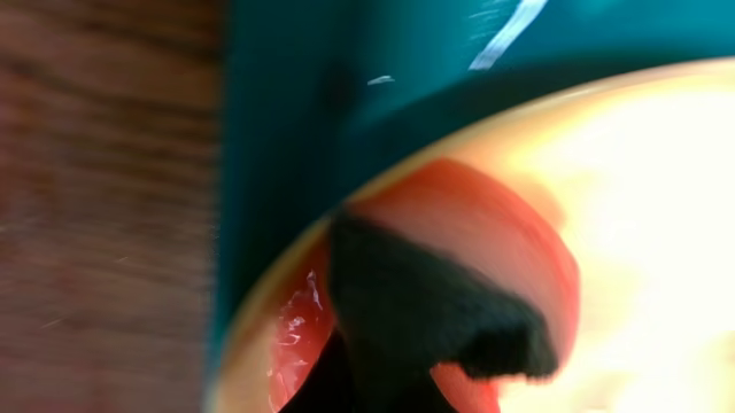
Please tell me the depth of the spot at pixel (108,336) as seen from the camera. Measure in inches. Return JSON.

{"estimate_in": 3.9}

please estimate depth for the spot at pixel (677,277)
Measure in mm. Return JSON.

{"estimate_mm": 104}

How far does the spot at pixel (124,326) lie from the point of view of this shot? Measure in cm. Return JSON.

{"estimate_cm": 9.9}

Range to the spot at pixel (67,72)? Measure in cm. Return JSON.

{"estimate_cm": 7.0}

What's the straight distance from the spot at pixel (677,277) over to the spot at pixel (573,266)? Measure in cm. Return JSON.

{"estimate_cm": 2.9}

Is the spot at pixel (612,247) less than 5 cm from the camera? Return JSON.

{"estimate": false}

